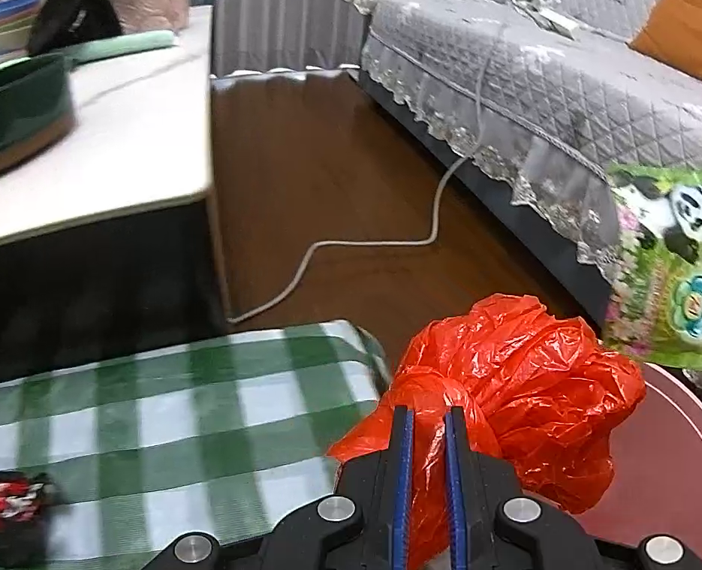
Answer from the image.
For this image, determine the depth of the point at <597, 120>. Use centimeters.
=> 56.8 centimeters
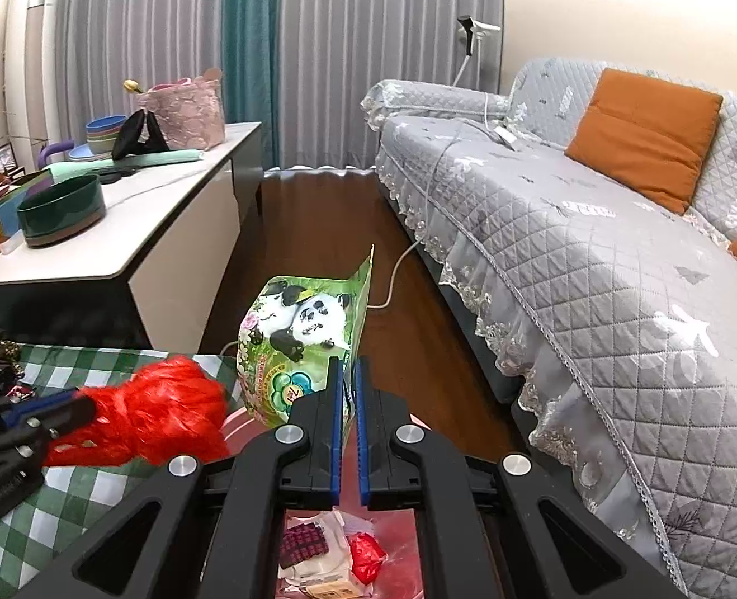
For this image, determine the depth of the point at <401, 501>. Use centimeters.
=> 6.8 centimeters
